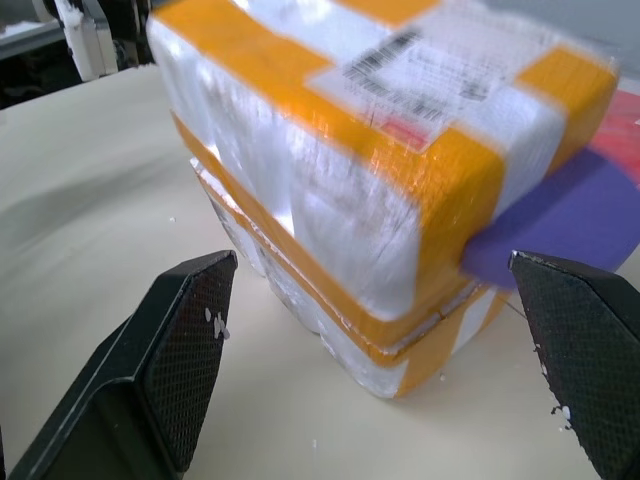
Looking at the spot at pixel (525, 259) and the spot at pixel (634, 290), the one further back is the spot at pixel (525, 259).
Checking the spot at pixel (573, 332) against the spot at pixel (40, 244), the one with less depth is the spot at pixel (573, 332).
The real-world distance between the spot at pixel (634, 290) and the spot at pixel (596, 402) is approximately 0.8 in.
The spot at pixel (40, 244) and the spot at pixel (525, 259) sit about 19.5 in from each other.
